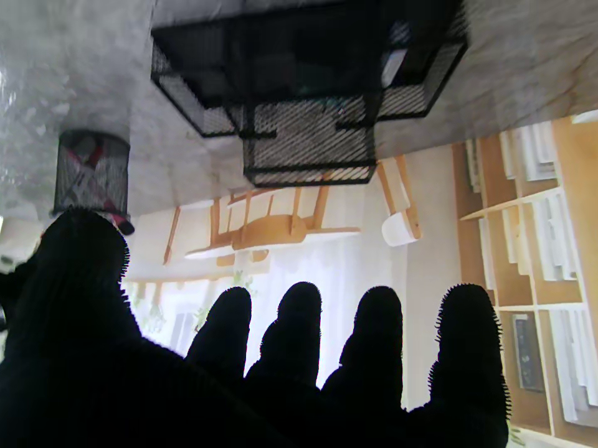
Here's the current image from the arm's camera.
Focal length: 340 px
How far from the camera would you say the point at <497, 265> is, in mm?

404 mm

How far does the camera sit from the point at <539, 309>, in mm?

371 mm

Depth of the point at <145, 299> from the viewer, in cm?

78.0 cm

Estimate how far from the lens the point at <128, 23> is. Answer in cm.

23.1 cm

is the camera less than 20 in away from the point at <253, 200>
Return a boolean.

false

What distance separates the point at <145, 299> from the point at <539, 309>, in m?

0.744 m

